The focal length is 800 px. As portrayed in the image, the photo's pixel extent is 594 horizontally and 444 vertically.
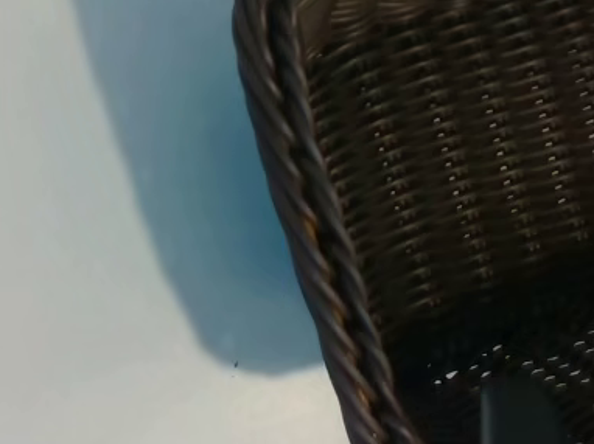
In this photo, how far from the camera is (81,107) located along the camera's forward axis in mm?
300

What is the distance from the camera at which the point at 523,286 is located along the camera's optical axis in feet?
1.152

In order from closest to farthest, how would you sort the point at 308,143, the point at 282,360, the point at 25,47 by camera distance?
1. the point at 308,143
2. the point at 25,47
3. the point at 282,360

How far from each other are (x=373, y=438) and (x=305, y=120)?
0.321 feet

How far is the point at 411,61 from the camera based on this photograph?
0.324 metres

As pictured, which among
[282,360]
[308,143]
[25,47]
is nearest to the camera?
[308,143]

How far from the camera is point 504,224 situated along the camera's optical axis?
1.131 feet

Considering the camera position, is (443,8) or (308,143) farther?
(443,8)

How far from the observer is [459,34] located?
0.328 m

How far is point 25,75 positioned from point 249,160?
0.089 metres

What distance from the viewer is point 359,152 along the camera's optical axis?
0.323 m

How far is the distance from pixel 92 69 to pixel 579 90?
205 millimetres

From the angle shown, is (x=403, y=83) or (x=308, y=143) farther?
(x=403, y=83)

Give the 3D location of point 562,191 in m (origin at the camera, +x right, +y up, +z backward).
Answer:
(0.117, 0.013, -0.350)

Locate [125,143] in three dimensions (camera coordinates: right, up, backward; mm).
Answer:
(-65, 30, -308)

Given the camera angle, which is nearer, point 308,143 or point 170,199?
point 308,143

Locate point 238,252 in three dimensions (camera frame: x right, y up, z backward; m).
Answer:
(-0.024, -0.012, -0.332)

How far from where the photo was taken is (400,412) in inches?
9.79

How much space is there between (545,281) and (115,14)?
21.2 centimetres

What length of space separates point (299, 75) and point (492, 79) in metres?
0.141

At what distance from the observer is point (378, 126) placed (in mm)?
323

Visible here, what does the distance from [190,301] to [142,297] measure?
1.9 centimetres

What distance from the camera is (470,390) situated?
328 mm
